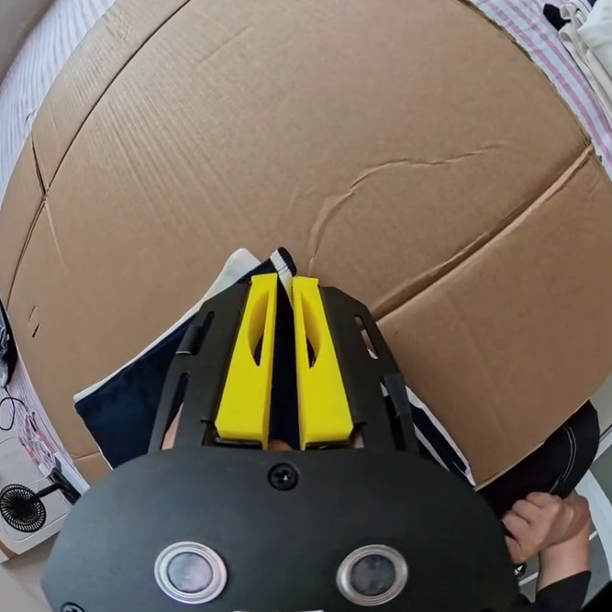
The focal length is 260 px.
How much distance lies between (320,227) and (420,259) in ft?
0.399

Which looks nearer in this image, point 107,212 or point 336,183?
point 336,183

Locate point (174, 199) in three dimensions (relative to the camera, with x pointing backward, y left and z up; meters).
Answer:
(-0.332, 0.195, 0.158)

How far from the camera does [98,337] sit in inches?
17.34

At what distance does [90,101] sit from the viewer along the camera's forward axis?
1.083 feet

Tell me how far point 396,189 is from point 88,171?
0.586 meters

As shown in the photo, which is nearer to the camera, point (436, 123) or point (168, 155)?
point (436, 123)

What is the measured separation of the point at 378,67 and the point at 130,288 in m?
0.512

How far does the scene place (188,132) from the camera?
303 mm

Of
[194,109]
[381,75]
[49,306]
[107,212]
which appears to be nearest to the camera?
[381,75]

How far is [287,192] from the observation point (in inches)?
11.55

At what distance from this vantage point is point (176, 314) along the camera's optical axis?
37.0cm

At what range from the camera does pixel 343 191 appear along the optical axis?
279mm

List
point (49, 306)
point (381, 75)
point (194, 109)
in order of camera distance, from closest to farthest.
1. point (381, 75)
2. point (194, 109)
3. point (49, 306)

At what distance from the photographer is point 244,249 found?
11.86 inches

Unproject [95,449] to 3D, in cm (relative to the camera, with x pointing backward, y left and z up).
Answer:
(-55.6, 61.9, -46.6)

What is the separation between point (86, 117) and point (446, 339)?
81.0 centimetres

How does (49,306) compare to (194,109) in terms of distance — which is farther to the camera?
(49,306)

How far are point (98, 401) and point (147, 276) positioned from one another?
35.1 cm

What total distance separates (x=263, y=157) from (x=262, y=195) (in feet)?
0.169

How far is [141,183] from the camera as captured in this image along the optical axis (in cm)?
34.0

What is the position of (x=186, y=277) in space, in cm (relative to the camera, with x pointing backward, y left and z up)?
(-35.2, 17.5, 4.0)

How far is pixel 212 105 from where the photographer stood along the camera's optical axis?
28.6 cm
